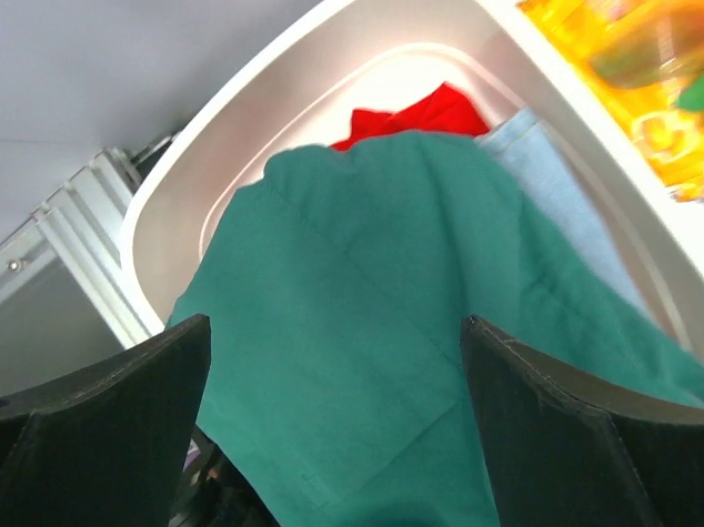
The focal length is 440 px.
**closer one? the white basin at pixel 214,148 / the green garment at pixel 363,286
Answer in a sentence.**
Of the white basin at pixel 214,148 and the green garment at pixel 363,286, the lower depth value goes to the green garment.

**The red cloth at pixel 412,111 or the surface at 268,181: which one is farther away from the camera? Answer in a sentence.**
Of the red cloth at pixel 412,111 and the surface at 268,181, the one sitting further away is the red cloth at pixel 412,111.

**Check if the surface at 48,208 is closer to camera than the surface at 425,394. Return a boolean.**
false

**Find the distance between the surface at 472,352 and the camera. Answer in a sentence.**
The z-distance from the camera to the surface at 472,352 is 5.3 in.

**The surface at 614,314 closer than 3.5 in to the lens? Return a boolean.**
false

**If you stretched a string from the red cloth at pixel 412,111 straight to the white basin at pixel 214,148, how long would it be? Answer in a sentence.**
In the real scene, the red cloth at pixel 412,111 and the white basin at pixel 214,148 are separated by 5.2 in, point to point.

